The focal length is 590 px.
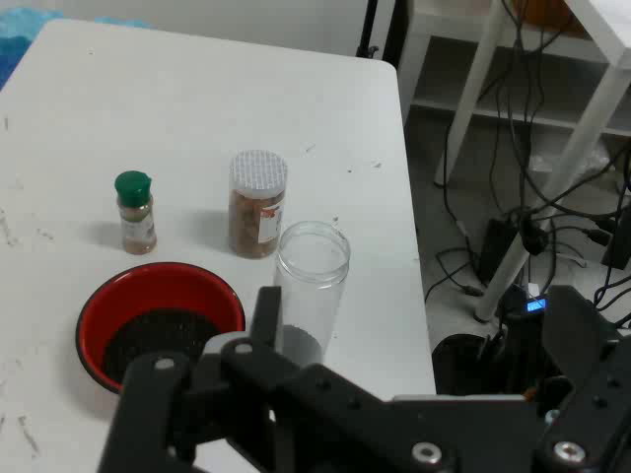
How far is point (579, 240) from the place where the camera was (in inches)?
64.40

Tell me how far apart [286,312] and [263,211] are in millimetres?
156

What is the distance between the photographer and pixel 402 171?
33.91 inches

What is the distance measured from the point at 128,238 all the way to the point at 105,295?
0.106 metres

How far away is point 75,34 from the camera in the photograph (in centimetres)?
98.2

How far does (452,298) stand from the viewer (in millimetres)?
1400

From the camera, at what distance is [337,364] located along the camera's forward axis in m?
0.634

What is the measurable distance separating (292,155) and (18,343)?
0.427 m

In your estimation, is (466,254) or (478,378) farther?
(466,254)

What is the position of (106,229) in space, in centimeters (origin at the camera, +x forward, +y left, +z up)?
(71.9, 25.1, 0.8)

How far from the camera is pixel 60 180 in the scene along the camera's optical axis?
2.498 feet

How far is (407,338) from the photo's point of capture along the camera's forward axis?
2.192ft

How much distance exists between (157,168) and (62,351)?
0.288 meters

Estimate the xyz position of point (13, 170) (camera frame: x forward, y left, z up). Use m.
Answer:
(0.762, 0.383, 0.082)

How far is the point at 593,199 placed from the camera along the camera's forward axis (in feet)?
5.800

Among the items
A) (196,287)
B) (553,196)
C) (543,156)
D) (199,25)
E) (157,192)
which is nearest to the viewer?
(196,287)

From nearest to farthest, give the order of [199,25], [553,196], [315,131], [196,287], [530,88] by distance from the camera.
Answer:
[196,287], [315,131], [553,196], [199,25], [530,88]

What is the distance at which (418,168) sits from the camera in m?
1.704

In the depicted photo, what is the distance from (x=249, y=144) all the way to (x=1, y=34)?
58.5cm

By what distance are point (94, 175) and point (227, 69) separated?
0.309 metres

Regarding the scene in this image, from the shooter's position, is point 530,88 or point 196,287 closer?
point 196,287

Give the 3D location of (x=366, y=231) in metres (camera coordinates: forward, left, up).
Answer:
(0.774, -0.065, 0.006)

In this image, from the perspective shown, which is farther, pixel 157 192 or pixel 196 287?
pixel 157 192
